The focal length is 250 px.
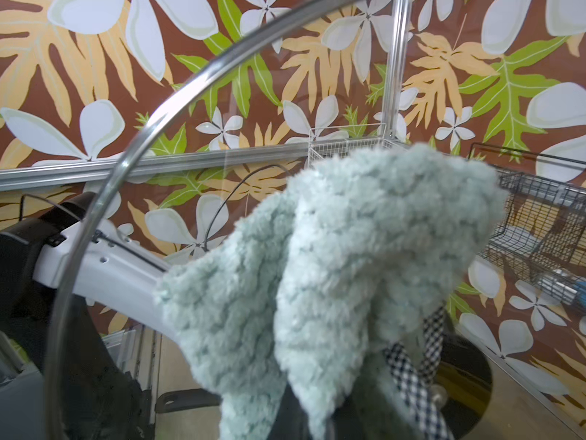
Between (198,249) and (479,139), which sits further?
(198,249)

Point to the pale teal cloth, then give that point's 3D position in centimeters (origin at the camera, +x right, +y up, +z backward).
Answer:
(344, 248), at (1.3, -0.7, -6.1)

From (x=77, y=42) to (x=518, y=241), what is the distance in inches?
35.65

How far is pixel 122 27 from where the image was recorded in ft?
1.53

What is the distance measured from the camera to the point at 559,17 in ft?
1.20

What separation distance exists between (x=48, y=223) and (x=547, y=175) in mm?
719

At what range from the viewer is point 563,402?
18.09 inches

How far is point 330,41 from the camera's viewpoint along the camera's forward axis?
61.1cm

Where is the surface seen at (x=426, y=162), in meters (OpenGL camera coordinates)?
(0.035, 0.014, -0.062)

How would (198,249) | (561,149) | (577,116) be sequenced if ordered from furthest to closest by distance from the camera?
(198,249) > (561,149) > (577,116)

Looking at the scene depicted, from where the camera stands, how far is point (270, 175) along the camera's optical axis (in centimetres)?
68.3

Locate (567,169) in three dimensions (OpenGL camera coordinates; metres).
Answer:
(0.480, 0.082, -0.390)

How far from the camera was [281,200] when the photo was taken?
0.223 feet

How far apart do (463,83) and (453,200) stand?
64.9cm

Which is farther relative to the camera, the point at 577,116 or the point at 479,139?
the point at 479,139

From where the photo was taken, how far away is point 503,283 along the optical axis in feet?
1.74

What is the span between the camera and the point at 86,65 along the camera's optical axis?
1.533 feet

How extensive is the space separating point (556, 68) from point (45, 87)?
0.87 meters
